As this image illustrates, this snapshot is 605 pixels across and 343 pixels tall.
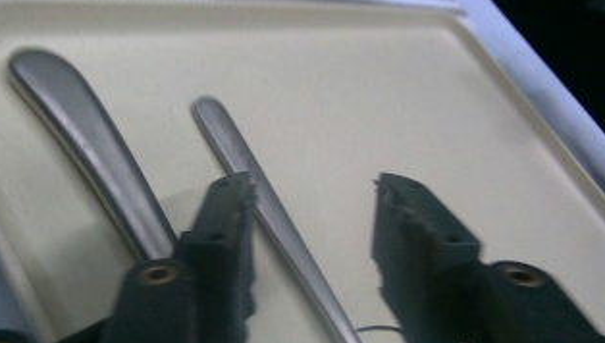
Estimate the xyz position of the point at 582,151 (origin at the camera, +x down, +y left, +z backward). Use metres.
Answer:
(-0.019, -0.276, -0.431)

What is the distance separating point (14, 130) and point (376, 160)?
5.78 inches

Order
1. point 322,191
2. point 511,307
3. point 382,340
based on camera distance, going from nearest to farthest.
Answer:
point 511,307 < point 382,340 < point 322,191

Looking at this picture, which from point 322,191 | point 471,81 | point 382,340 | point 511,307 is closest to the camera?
point 511,307

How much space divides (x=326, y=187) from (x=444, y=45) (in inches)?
9.25

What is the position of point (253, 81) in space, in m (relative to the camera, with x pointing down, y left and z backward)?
(-0.037, 0.021, -0.178)

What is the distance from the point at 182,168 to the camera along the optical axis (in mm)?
133

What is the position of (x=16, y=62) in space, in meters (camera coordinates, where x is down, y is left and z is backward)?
(-0.030, 0.079, -0.112)

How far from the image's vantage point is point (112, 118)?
127 millimetres

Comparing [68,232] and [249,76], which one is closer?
[68,232]

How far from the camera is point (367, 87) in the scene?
0.771 ft

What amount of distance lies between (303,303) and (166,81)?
0.296ft

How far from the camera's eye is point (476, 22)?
1.503 feet

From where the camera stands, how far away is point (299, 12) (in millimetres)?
216

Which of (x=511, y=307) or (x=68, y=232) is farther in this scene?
(x=68, y=232)

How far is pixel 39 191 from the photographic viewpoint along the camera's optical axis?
0.10 meters

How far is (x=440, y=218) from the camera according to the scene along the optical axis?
0.08 m

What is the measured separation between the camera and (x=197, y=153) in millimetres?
140

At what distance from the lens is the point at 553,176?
1.113 feet

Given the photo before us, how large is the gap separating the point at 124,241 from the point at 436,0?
1.300ft

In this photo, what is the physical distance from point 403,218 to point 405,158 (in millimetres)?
135

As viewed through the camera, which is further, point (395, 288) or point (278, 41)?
point (278, 41)

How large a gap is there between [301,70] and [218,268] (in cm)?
14.9
